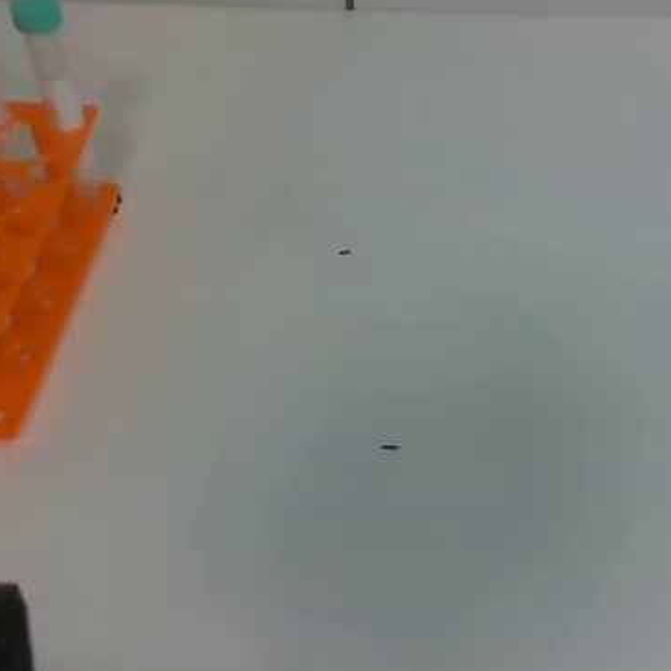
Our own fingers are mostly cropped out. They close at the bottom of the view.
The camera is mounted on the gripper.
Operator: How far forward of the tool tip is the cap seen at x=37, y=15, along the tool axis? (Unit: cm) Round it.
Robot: 40 centimetres
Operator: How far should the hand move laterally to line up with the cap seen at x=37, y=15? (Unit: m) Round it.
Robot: 0.16 metres to the left
